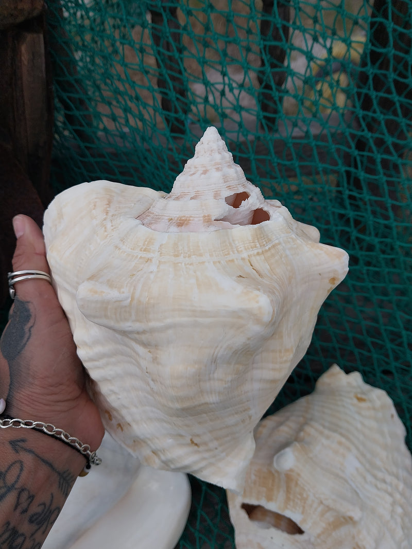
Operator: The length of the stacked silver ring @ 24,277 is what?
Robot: 2.2 cm
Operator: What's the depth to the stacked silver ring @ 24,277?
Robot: 27.4 cm
